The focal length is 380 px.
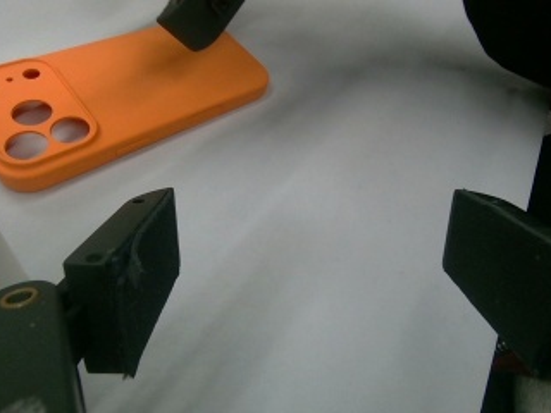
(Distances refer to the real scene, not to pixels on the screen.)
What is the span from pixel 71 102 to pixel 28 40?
0.07 meters

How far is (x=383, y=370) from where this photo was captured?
0.16 m

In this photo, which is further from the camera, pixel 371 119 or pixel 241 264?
pixel 371 119

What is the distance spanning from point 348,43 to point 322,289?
20.3 cm

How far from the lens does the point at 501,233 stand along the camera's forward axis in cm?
7.9

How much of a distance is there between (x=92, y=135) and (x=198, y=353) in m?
0.11

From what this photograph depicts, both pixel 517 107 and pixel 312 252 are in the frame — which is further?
pixel 517 107

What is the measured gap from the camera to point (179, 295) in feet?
0.51

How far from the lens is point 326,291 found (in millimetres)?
172

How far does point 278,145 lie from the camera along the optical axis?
0.705 feet

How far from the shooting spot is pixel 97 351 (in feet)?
0.23

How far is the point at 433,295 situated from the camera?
0.602 feet

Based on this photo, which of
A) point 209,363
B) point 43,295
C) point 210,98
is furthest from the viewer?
point 210,98

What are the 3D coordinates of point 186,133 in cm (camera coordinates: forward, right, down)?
(20.6, -4.9, -4.0)

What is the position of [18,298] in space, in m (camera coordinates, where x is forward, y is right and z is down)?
(0.066, -0.046, 0.017)

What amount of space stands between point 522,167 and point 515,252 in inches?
8.34

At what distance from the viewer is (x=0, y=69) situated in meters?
0.18

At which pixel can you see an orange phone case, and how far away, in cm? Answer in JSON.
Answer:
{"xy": [116, 104], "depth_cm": 19.0}
